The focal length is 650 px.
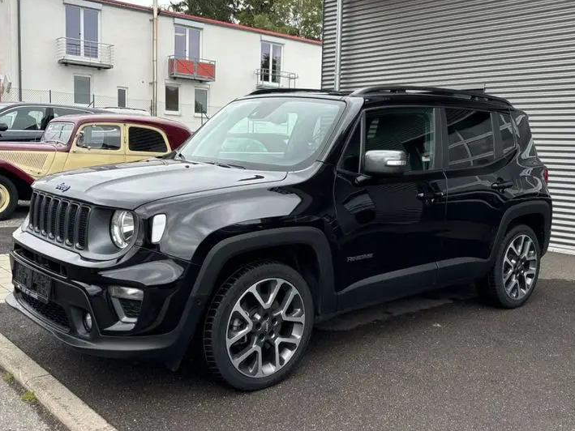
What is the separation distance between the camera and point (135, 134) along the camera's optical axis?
971 cm

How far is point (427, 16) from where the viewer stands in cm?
947

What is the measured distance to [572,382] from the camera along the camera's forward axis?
12.6 feet

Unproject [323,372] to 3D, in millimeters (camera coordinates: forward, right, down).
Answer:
(3981, 220, 966)

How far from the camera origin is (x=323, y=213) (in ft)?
12.6

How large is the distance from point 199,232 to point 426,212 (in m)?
1.82

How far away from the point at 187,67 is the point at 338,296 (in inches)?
1241

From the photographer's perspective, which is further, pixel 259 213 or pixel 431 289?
pixel 431 289

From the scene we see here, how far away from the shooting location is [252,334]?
3.61 m

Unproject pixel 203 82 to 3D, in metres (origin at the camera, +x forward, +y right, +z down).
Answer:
(35.47, -4.53, -7.25)

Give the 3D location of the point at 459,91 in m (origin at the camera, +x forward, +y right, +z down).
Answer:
(5.02, 1.34, -0.97)

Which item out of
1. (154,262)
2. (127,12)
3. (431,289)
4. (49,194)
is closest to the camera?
(154,262)

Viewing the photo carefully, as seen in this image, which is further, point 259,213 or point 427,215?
point 427,215

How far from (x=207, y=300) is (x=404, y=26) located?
7552 mm

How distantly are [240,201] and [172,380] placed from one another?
3.81 feet

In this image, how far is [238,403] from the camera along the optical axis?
3.51m

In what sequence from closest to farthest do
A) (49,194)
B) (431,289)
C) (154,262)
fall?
(154,262)
(49,194)
(431,289)

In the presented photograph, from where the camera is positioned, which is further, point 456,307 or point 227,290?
point 456,307

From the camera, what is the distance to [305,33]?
54008 mm

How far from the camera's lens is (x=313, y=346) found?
14.6 feet

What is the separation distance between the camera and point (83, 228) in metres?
3.51

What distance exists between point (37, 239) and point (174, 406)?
1.29m

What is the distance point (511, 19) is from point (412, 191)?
17.3ft
